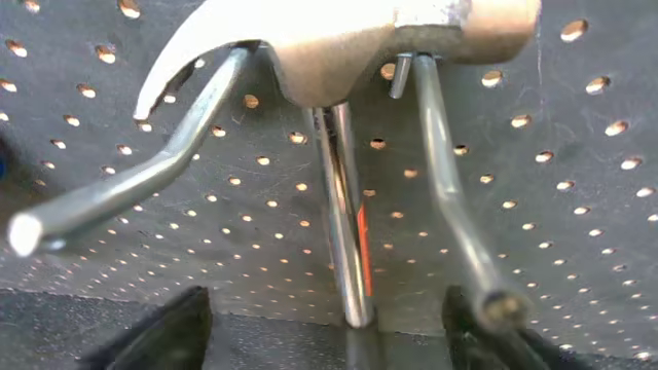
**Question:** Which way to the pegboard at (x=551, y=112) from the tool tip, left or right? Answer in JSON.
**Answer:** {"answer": "right"}

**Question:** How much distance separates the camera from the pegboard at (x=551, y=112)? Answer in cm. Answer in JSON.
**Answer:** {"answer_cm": 9.5}

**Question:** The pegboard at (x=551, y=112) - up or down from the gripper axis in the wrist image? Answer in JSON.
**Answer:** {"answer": "up"}

